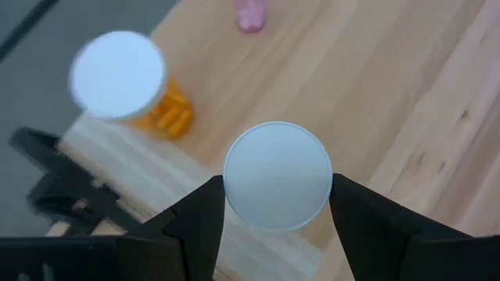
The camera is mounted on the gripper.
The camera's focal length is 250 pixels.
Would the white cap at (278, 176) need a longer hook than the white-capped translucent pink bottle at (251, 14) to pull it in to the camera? no
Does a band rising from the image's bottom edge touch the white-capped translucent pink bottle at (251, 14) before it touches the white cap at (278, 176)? no
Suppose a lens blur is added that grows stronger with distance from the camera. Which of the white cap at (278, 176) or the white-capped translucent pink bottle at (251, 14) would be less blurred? the white cap
